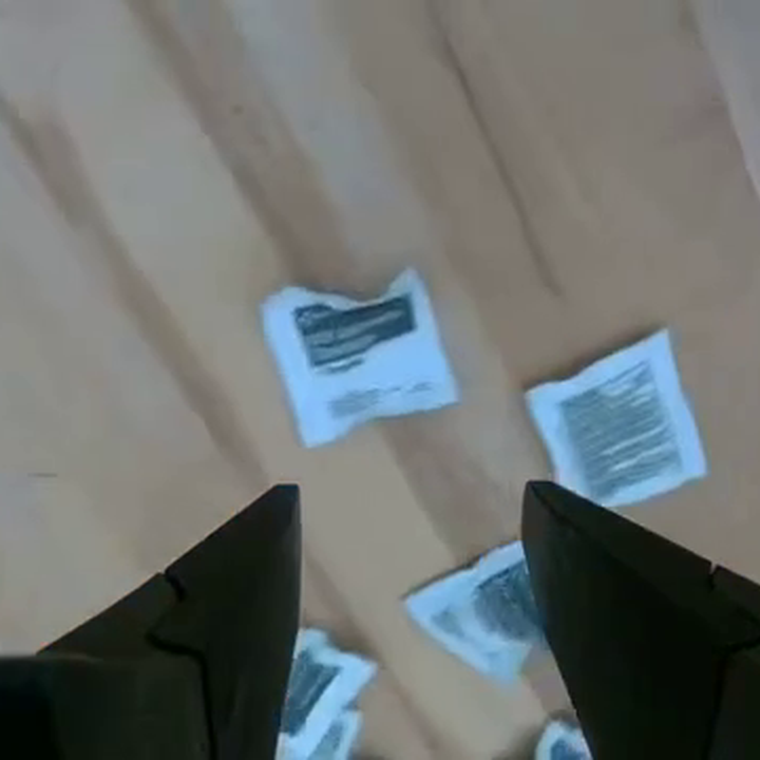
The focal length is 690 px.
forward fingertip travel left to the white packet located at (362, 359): 106 millimeters
